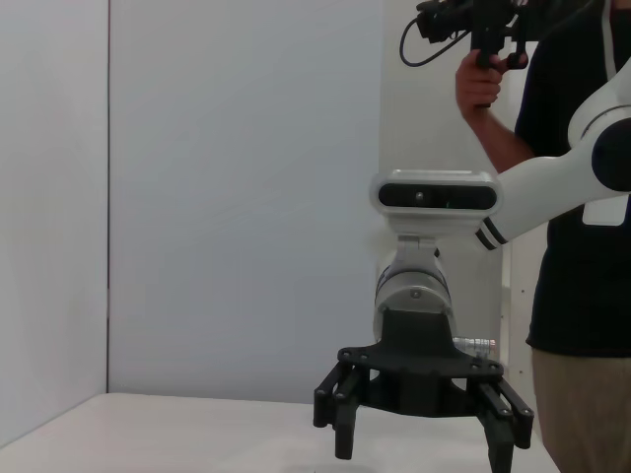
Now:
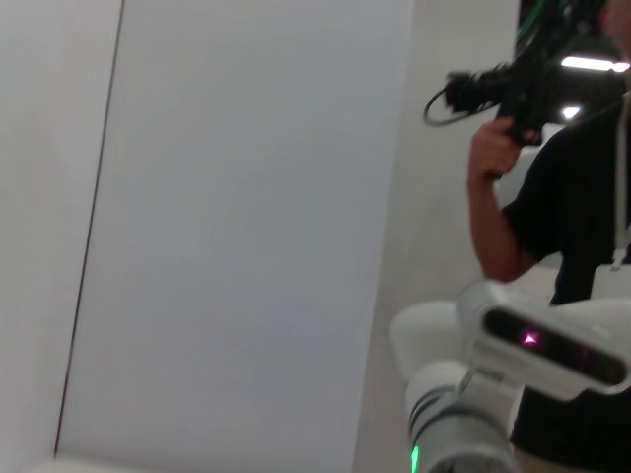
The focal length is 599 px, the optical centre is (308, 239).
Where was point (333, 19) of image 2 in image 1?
out of view
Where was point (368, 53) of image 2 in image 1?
out of view
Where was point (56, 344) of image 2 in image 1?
[93, 287]
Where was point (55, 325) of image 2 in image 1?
[89, 270]
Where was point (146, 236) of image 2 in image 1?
[157, 183]
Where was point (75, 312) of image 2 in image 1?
[106, 259]
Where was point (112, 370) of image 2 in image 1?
[146, 305]
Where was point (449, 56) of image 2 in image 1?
out of view
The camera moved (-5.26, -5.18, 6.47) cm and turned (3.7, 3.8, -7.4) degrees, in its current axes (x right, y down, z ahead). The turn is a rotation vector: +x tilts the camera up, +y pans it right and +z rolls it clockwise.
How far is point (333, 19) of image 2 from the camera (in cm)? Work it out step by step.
Match in image 1: out of view, so can't triangulate
Depth ≈ 78.3 cm
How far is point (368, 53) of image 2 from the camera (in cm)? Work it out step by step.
Match in image 1: out of view, so can't triangulate
Depth ≈ 78.6 cm
